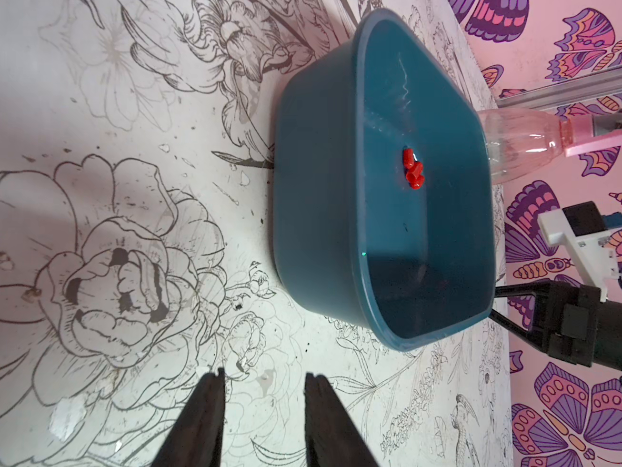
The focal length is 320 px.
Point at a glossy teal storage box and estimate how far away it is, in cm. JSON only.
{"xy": [382, 249], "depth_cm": 26.1}
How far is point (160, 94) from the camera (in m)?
0.147
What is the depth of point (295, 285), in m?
0.172
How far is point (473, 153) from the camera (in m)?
0.290
